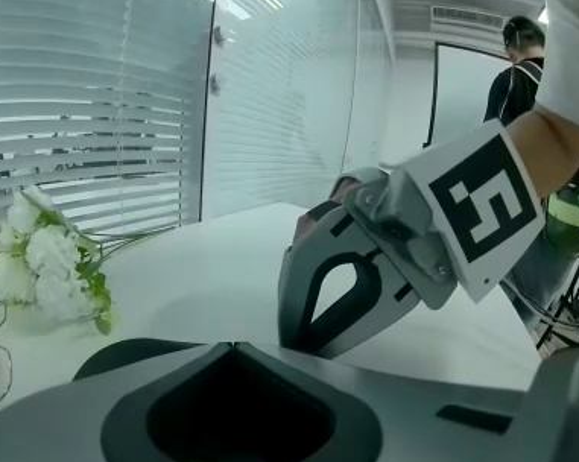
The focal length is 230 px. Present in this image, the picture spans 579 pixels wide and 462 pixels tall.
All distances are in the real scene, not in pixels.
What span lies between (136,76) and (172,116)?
9.2cm

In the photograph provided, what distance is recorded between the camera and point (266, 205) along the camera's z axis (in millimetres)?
693

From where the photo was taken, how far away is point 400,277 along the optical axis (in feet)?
0.50

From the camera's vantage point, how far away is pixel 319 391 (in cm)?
6.9

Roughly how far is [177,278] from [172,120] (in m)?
0.28

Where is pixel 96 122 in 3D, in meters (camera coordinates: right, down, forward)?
(-0.258, -0.158, 0.230)

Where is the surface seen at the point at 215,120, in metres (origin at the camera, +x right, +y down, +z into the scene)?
(-0.138, -0.219, 0.409)

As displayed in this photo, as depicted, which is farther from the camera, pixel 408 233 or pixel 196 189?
pixel 196 189

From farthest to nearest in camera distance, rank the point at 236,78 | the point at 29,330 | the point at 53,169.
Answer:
the point at 236,78 → the point at 53,169 → the point at 29,330

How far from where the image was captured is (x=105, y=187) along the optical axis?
0.892 ft

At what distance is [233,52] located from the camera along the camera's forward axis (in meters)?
0.40

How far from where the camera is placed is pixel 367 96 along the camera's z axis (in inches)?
62.50

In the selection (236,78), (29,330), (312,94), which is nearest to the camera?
(29,330)

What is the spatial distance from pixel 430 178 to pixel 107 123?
1.227 ft

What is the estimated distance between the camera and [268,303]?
259mm

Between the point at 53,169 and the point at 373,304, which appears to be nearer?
the point at 373,304

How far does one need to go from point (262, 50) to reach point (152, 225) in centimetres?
48.3

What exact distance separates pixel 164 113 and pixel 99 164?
14.2 cm

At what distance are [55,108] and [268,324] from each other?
37.2 centimetres

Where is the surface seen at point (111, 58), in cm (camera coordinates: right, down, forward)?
(-23.2, -25.0, 21.4)

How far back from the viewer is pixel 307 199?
3.350ft

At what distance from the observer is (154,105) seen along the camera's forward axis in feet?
0.99

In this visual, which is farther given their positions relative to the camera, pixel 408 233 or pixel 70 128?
pixel 70 128
